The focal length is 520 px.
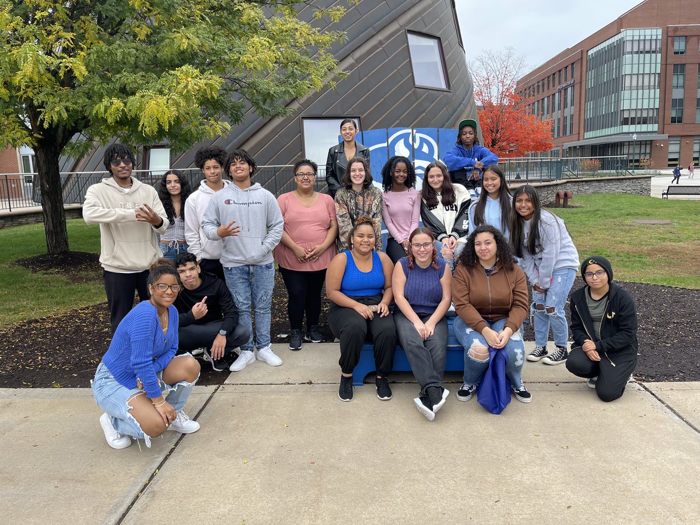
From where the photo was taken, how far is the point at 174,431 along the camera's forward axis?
142 inches

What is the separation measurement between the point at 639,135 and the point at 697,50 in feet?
38.6

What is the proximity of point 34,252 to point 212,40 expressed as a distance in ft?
22.7

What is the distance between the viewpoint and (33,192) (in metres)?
16.6

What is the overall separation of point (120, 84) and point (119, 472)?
537cm

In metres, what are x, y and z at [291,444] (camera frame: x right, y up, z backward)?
(-0.38, -1.19, -3.38)

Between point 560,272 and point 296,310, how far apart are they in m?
2.57

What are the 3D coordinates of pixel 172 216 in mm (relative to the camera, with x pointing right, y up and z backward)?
(-1792, 462, -5215)

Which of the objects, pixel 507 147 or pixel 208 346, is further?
pixel 507 147

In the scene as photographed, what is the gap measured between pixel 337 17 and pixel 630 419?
30.6 feet

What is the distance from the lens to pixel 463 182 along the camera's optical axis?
5.86m

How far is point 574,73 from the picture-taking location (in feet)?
245

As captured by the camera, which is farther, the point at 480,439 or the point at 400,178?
the point at 400,178

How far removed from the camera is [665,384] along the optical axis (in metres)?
4.21

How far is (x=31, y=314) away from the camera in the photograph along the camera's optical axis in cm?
693

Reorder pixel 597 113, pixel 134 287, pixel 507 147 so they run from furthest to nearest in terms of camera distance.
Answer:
pixel 597 113 > pixel 507 147 > pixel 134 287

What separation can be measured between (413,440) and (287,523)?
3.61ft

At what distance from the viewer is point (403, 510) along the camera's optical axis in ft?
8.85

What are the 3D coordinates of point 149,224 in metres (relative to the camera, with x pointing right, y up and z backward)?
(-1.80, 0.34, -4.64)

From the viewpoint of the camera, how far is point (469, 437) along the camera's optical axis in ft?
11.3

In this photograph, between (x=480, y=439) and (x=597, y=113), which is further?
(x=597, y=113)

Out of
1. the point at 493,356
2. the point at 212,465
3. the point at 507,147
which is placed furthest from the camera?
the point at 507,147

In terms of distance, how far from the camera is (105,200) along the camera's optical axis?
4.43 meters
